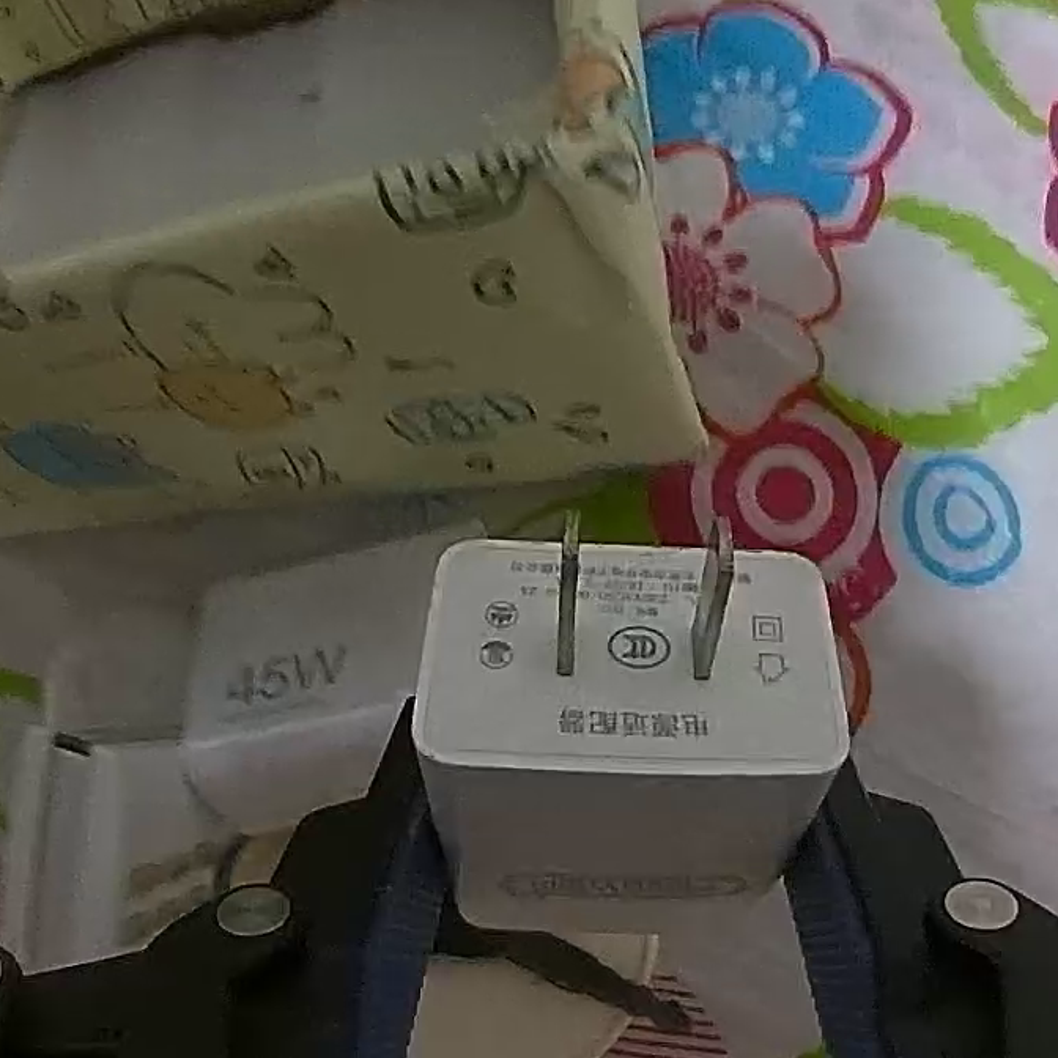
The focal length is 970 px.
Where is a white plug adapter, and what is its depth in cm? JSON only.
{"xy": [630, 710], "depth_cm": 8.6}
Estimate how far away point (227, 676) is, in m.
0.158
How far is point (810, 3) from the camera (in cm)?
23.7
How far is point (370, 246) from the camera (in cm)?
10.6
